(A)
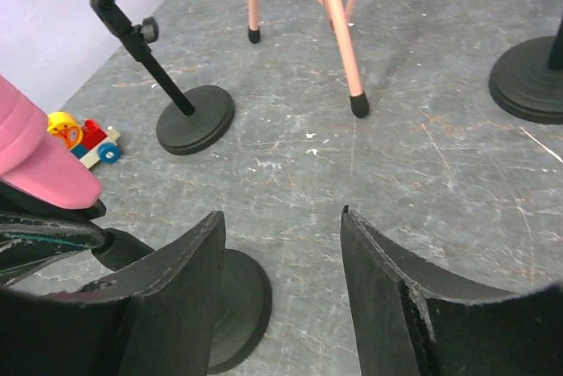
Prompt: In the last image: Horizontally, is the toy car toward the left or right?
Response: left

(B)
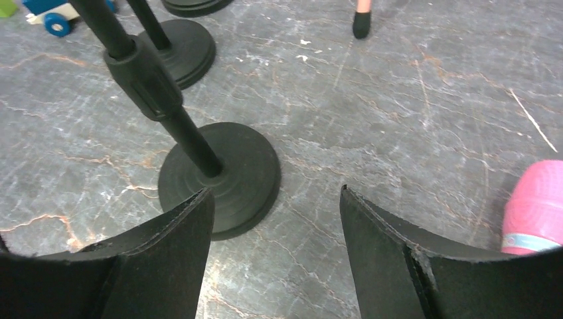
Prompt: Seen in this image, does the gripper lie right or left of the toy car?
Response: right

